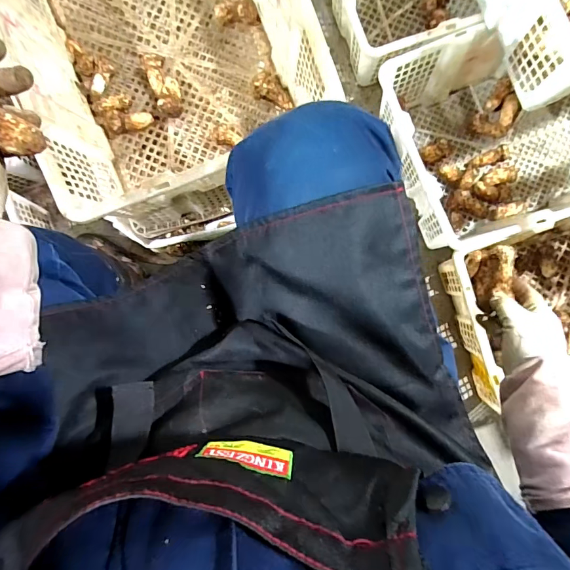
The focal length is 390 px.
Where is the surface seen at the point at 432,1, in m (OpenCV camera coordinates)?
(0.307, -0.588, 0.806)

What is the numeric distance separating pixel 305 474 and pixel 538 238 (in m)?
0.84

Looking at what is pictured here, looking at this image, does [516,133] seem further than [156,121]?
Yes

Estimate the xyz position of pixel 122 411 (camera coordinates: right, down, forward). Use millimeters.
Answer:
(-135, 106, 324)

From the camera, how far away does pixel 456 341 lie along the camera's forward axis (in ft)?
2.72

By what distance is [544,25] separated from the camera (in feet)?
1.80

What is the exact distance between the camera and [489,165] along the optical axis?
834mm

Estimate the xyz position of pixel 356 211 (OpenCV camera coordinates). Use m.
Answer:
(0.058, -0.060, 0.315)

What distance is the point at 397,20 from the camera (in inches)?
32.92

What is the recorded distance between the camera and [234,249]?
392 millimetres

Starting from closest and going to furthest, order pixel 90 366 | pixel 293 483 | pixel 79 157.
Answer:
pixel 293 483 < pixel 90 366 < pixel 79 157

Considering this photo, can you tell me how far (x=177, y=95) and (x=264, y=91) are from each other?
131 mm

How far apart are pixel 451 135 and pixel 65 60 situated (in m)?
0.74

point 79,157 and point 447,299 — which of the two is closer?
point 79,157

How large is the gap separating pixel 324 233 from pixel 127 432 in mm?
228

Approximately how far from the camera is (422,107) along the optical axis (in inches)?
33.30

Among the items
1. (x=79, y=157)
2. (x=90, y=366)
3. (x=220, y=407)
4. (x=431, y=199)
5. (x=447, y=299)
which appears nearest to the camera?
(x=220, y=407)

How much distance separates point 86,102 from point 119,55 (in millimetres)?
92

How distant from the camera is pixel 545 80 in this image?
1.955 ft

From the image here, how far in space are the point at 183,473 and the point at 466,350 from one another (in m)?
0.79

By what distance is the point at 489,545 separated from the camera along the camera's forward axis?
0.477 feet

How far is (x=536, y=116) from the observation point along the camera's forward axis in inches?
32.94

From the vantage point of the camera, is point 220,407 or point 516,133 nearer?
point 220,407
